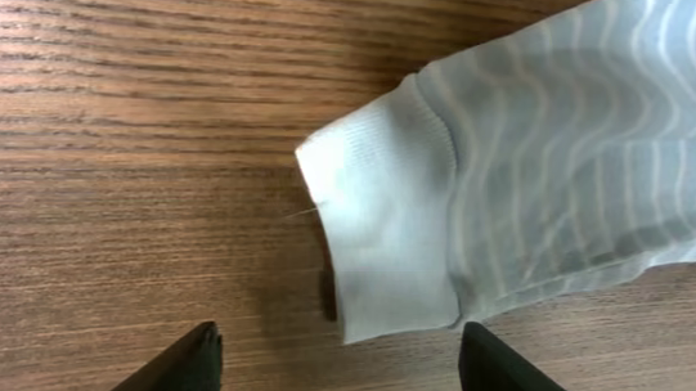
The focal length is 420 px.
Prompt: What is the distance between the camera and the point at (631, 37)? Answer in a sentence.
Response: Looking through the camera, the point at (631, 37) is about 4 inches away.

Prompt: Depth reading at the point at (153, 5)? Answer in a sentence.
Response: From where the picture was taken, the point at (153, 5) is about 3 inches away.

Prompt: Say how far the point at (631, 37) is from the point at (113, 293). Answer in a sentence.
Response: A string stretched from the point at (631, 37) to the point at (113, 293) would measure 6 inches.

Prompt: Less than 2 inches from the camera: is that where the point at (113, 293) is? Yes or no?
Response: no

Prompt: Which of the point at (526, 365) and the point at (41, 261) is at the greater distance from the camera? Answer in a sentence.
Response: Between the point at (41, 261) and the point at (526, 365), the one that lies farther from the camera is the point at (41, 261).

